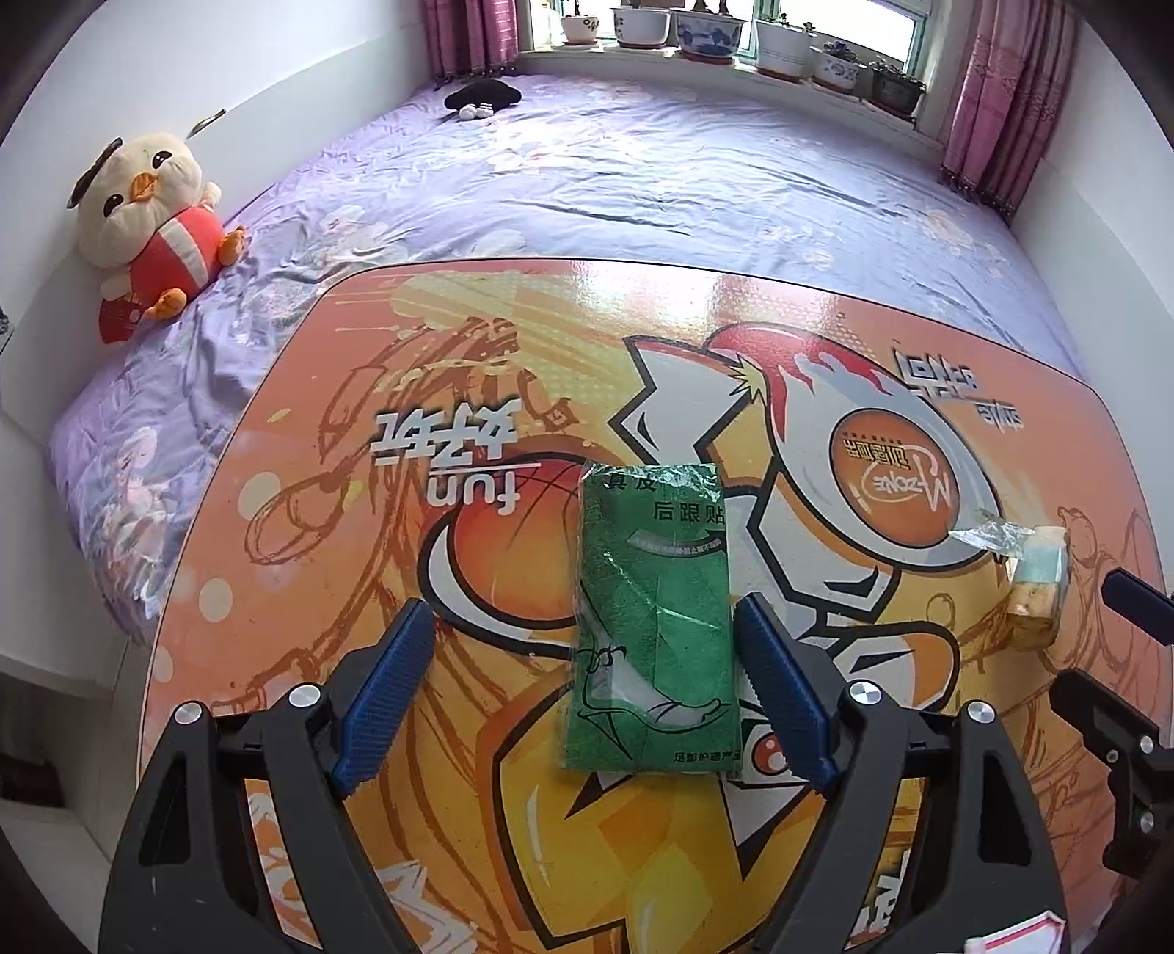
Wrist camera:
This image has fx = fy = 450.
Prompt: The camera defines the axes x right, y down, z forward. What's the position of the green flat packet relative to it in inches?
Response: (0.7, 1.4, 4.4)

